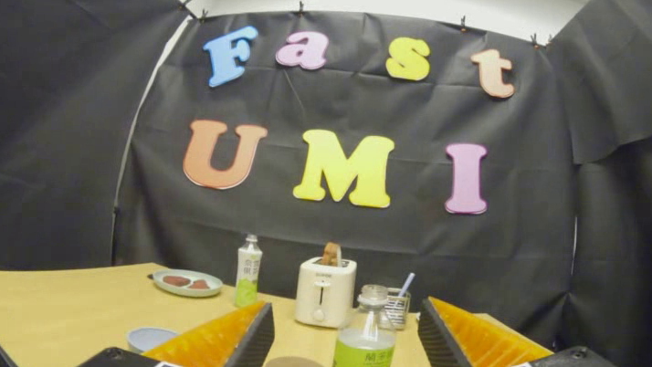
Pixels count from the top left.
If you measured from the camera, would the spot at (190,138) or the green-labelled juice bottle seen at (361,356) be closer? The green-labelled juice bottle seen at (361,356)
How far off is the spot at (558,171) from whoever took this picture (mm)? 813 mm
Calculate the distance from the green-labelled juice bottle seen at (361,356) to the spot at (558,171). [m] 1.027 m
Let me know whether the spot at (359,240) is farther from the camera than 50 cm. Yes
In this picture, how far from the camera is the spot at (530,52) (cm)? 98.5 cm
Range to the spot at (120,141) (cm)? 100.2 cm
